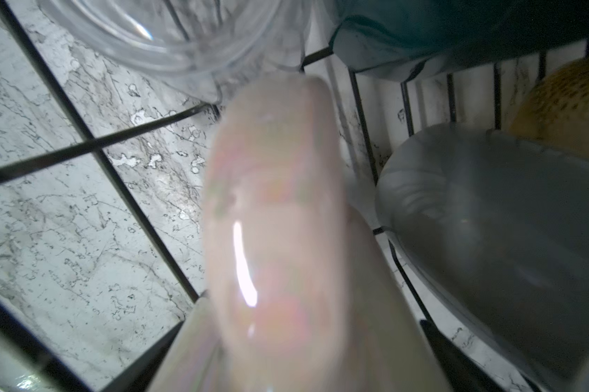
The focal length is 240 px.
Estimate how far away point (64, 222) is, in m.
0.170
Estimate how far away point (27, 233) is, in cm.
17.2
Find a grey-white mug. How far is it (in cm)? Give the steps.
Pixel: (503, 236)
Endpoints: (494, 349), (565, 152)
Size in the image = √((565 − 494)² + (349 − 152)²) = 209 px
Physical size ≈ 6.8 cm
Distance = focal length × physical size ÷ size in the image = 240 × 6.8 ÷ 209 = 7.8 cm
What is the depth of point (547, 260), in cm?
6.3
